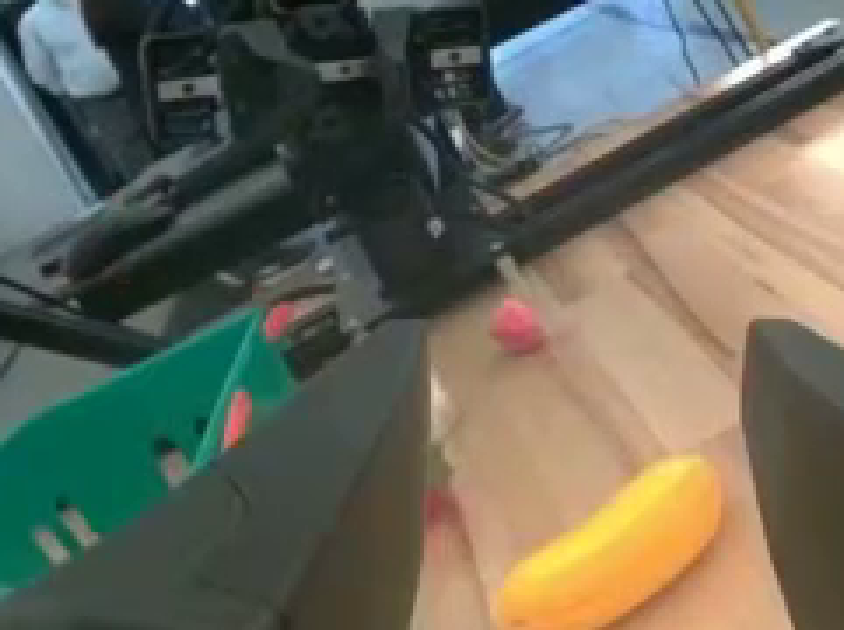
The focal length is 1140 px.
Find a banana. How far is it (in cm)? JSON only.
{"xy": [618, 558], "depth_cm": 38.9}
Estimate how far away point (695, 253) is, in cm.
65.5
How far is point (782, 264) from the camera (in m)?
0.593
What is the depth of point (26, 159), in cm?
504.4
